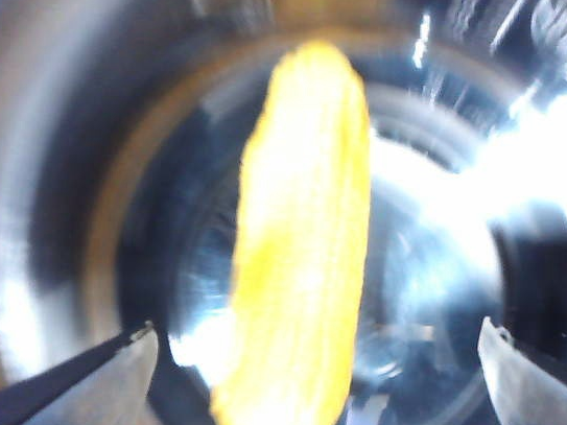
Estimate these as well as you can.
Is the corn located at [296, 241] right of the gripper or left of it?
left

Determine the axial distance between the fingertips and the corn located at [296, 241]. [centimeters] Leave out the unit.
3.7

